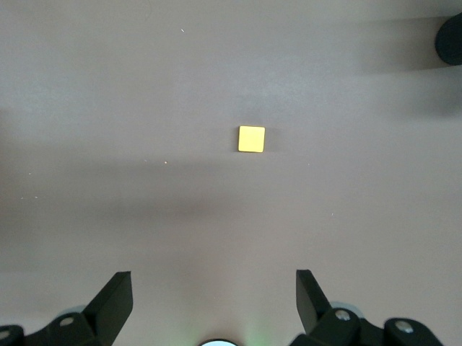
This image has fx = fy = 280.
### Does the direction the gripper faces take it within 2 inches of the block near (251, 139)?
No

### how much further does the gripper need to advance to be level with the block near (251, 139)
Approximately 41 centimeters

